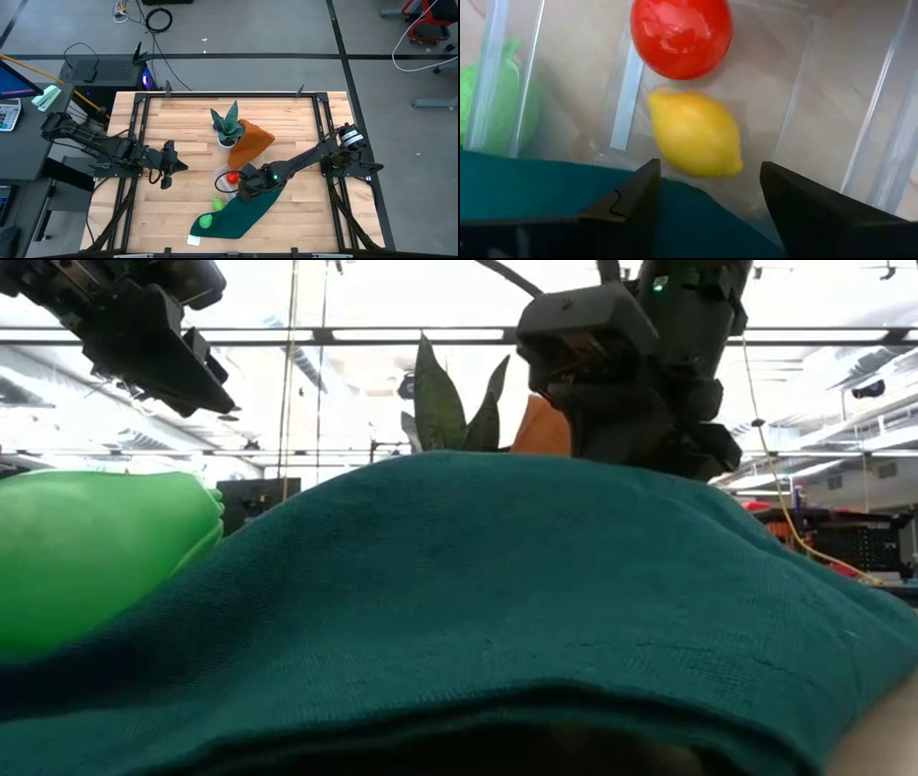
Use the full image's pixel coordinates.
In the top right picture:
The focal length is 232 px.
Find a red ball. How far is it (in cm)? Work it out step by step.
Position in the image: (680, 36)
Edge pixels: (633, 39), (730, 39)
Size in pixels = 730 - 633 = 97 px
Actual size ~ 5.1 cm
Depth = focal length * actual size / size in pixels = 232 * 5.1 / 97 = 12.2 cm
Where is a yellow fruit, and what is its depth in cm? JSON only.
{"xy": [694, 141], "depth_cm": 12.2}
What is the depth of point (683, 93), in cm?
13.3
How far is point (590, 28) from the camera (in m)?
0.17
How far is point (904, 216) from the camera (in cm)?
14.1
